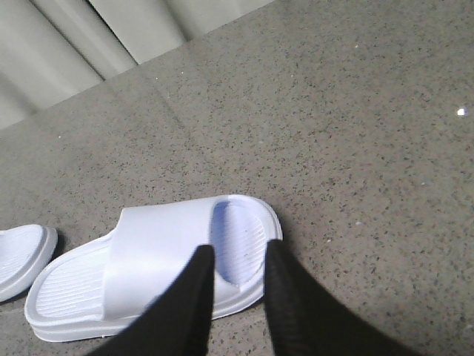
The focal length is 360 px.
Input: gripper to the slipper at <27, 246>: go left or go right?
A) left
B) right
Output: A)
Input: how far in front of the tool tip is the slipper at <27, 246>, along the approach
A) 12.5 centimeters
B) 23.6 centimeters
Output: B)
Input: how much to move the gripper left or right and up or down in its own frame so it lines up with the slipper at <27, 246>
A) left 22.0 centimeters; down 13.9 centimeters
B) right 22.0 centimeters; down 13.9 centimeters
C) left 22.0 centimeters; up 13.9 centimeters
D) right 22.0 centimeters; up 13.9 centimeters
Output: A)
